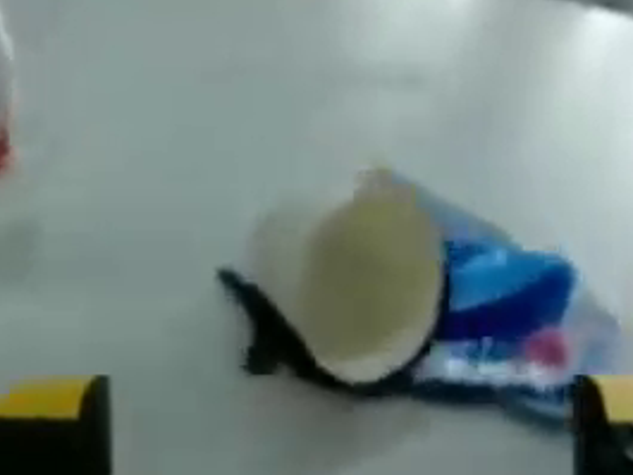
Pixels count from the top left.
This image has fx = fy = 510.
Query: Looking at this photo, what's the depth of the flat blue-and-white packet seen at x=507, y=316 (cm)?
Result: Around 26.8 centimetres
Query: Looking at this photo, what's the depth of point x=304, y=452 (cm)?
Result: Around 22.6 centimetres
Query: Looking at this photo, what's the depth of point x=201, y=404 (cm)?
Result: Around 23.4 centimetres
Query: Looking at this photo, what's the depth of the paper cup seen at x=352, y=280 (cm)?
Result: Around 19.5 centimetres
